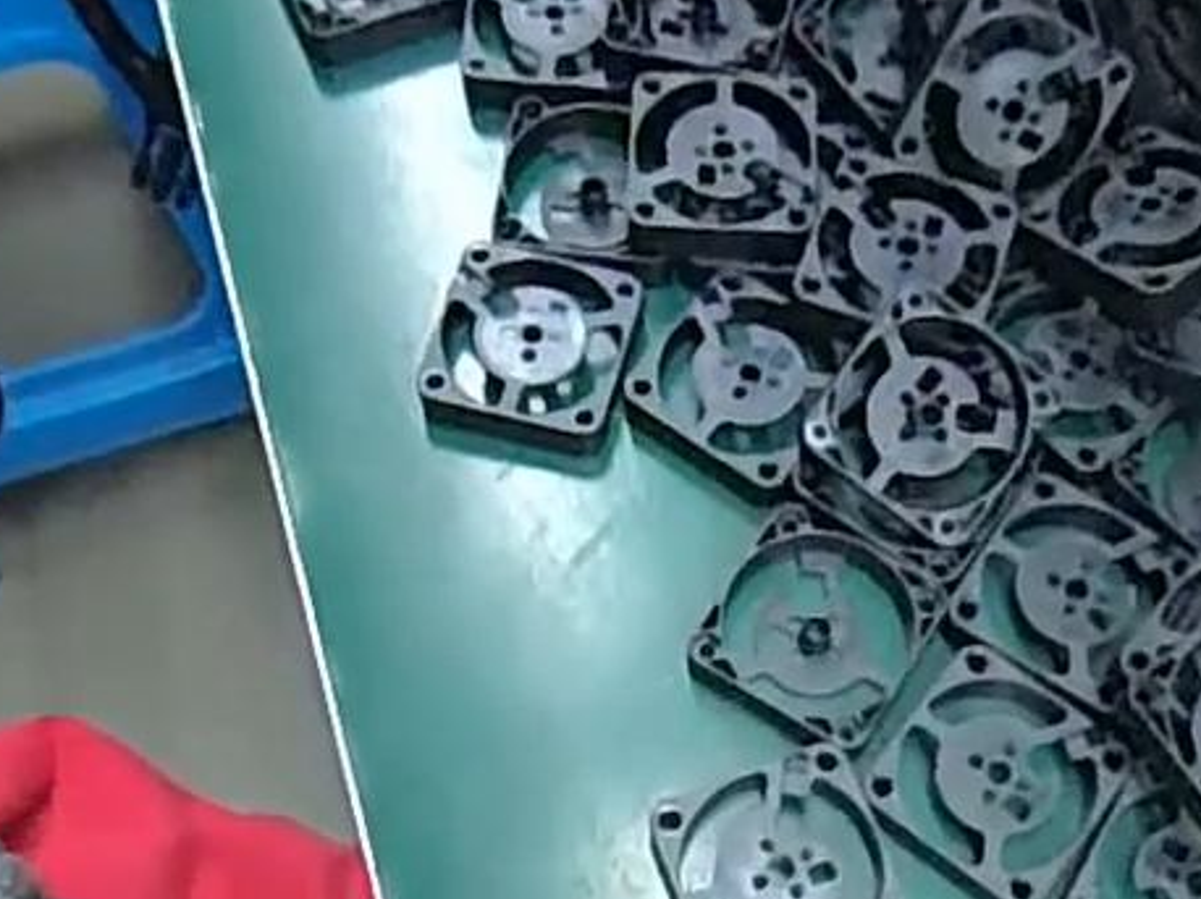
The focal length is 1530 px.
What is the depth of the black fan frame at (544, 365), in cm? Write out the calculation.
Edge pixels: (552, 252), (503, 450)
Physical size ≈ 4.4 cm
Apparent size = √((552 − 503)² + (450 − 252)²) = 204 px
Depth = focal length × physical size / apparent size = 1530 × 4.4 / 204 = 33.0 cm
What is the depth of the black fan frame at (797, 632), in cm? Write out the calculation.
Edge pixels: (728, 583), (909, 686)
Physical size ≈ 4.1 cm
Apparent size = √((909 − 728)² + (686 − 583)²) = 208 px
Depth = focal length × physical size / apparent size = 1530 × 4.1 / 208 = 30.2 cm
